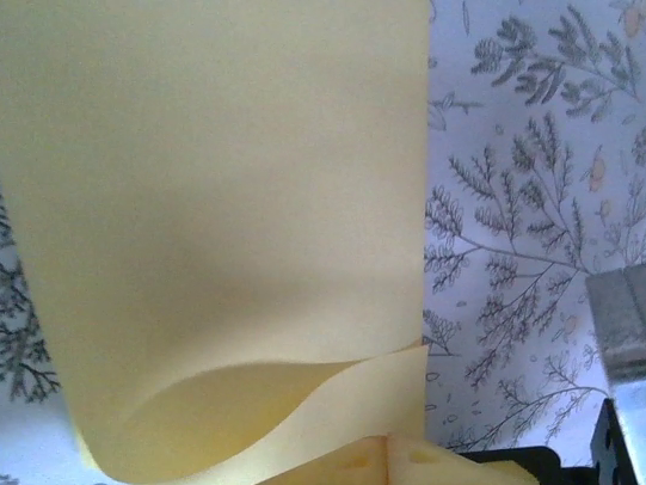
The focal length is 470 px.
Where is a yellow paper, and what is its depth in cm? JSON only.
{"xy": [211, 161], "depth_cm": 10.3}
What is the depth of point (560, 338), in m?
0.211
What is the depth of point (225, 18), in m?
0.098
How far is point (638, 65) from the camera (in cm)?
20.0
